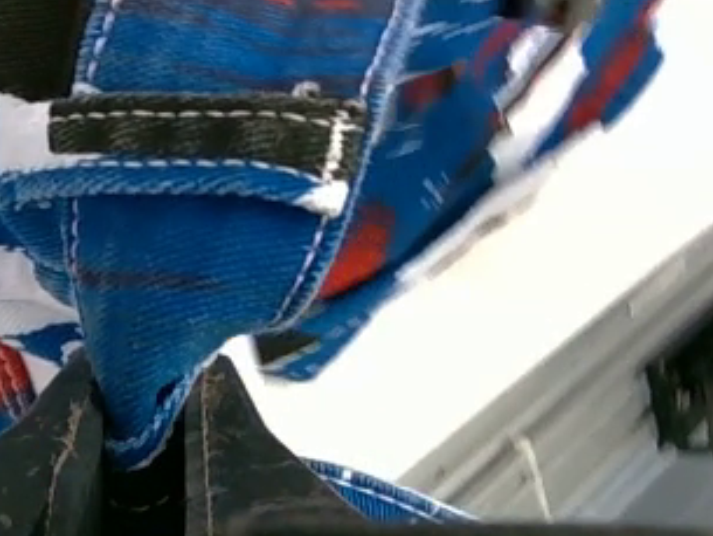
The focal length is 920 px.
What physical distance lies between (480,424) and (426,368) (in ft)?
0.191

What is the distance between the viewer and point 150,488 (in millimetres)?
119

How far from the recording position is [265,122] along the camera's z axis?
0.103m

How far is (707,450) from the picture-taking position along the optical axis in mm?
704

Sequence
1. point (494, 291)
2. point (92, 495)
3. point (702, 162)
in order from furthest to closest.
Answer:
point (702, 162) → point (494, 291) → point (92, 495)

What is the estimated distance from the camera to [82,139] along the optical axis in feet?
0.338

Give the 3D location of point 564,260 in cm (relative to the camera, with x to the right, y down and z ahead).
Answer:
(12.1, -0.4, 57.6)

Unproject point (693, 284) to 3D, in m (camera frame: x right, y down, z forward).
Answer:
(0.229, 0.012, 0.685)

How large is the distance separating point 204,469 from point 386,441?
1.291 feet

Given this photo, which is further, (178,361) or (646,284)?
(646,284)

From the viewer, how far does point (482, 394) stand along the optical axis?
52.9 cm

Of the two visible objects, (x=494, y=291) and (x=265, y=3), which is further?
(x=494, y=291)

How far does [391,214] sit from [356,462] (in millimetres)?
125

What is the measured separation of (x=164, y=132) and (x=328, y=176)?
1.9 centimetres

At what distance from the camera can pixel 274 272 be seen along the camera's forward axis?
10.8 centimetres

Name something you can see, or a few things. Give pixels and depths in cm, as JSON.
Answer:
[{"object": "trousers", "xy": [164, 52], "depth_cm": 10.5}]

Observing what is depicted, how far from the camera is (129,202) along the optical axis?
10.5cm

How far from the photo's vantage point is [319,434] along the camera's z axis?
445 mm
